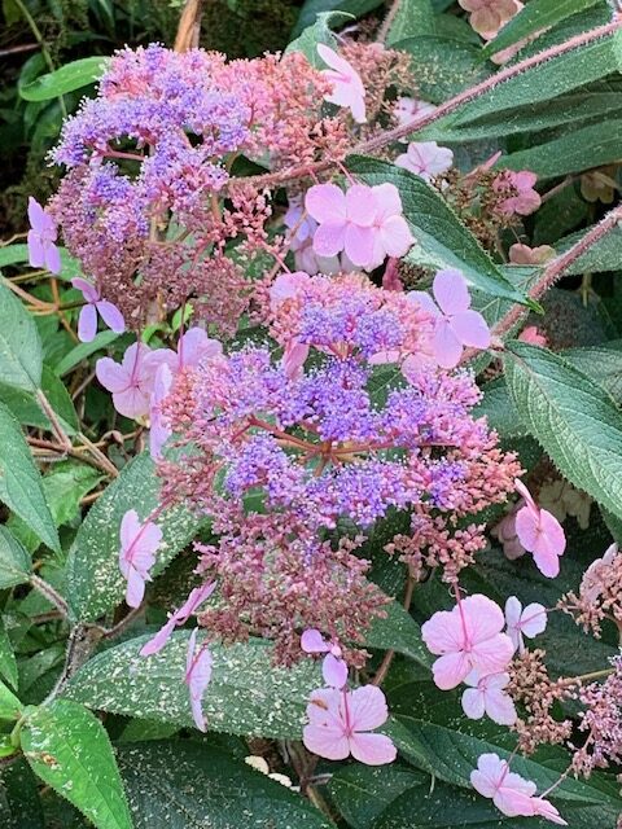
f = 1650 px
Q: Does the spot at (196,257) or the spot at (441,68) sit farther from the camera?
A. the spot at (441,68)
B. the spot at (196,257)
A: A
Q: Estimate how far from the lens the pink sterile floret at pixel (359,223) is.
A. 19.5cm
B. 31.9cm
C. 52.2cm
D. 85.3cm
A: C
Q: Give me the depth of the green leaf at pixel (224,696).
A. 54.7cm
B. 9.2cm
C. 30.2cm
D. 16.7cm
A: A
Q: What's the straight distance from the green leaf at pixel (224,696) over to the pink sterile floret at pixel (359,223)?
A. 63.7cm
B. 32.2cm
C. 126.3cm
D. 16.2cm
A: D
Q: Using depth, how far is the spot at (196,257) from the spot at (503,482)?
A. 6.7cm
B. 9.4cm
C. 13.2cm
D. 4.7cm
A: C
